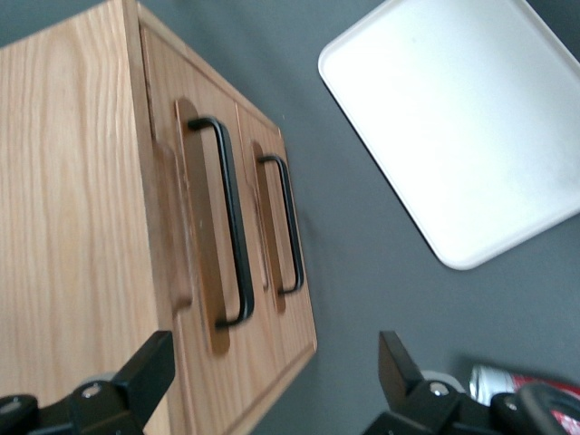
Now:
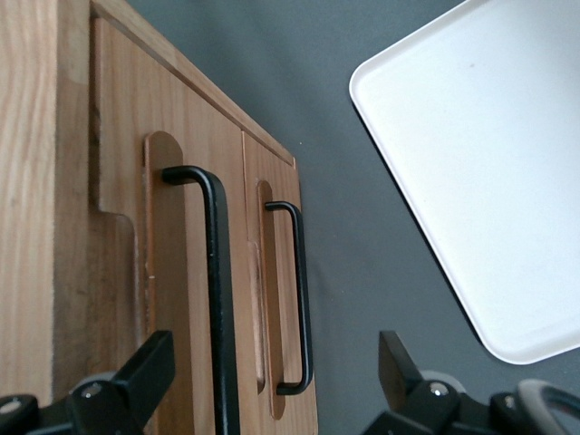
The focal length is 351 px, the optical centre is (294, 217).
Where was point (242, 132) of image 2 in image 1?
[235, 104]
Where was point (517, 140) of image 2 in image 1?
[453, 96]
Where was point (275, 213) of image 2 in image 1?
[265, 165]
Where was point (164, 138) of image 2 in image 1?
[186, 101]
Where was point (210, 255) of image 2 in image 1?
[223, 169]
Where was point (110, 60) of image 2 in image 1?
[151, 53]
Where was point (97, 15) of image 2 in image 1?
[141, 26]
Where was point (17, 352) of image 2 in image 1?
[124, 215]
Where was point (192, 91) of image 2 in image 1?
[198, 73]
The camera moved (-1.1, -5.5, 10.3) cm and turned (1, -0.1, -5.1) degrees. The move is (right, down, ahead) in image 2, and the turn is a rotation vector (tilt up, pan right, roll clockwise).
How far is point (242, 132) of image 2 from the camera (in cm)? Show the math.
Same point in image 1: (235, 104)
Lens distortion: small
Corrected for the turn = (235, 104) rotated by (-1, 0.1, 5.1) degrees = (246, 106)
Shift in y = 106 - 132 = -26 px
Pixels from centre = 106 - 217 = -111 px
Depth = (focal length · move down - pixels from centre · move ahead) / shift = (351 · (-5.5) - (-111) · 10.3) / (-26) = (-1930.5 - (-1143.3)) / (-26) = -787.2 / (-26) = 30.3 cm
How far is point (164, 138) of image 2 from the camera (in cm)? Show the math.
Same point in image 1: (186, 101)
Lens distortion: small
Corrected for the turn = (186, 101) rotated by (-1, 0.1, 5.1) degrees = (198, 99)
Shift in y = 99 - 138 = -39 px
Pixels from centre = 99 - 217 = -118 px
Depth = (focal length · move down - pixels from centre · move ahead) / shift = (351 · (-5.5) - (-118) · 10.3) / (-39) = (-1930.5 - (-1215.4)) / (-39) = -715.1 / (-39) = 18.3 cm
